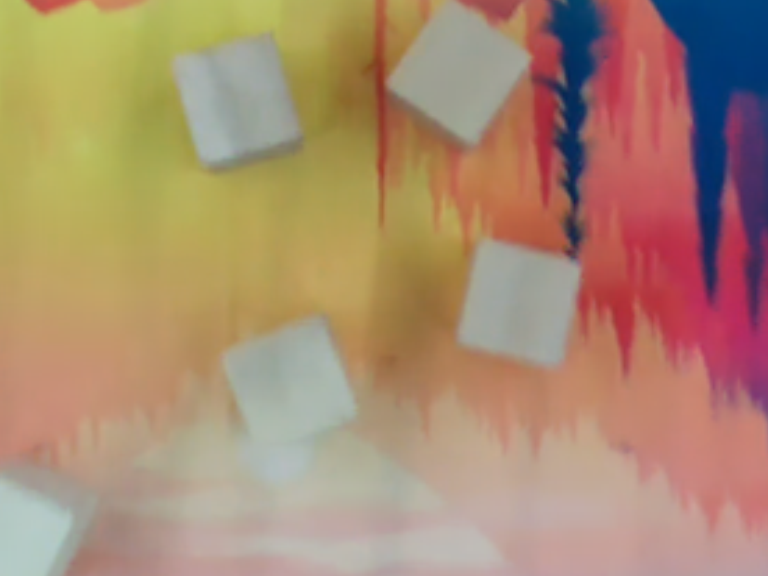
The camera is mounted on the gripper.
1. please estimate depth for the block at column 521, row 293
14.0 inches or so.
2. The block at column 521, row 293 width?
Best guess: 1.2 inches.
